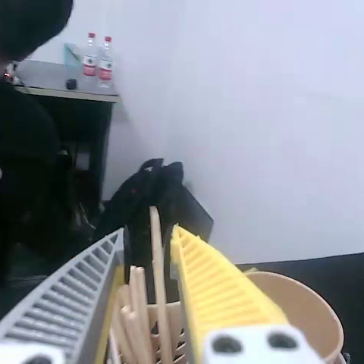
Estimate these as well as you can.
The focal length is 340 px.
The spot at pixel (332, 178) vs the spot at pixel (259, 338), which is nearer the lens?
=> spot at pixel (259, 338)
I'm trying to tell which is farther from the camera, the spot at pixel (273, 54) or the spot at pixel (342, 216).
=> spot at pixel (273, 54)
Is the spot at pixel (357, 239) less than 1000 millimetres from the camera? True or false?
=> True
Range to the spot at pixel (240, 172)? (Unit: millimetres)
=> 1050
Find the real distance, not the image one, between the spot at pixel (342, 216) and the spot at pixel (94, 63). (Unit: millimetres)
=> 1431
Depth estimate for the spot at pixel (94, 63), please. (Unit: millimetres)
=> 1737
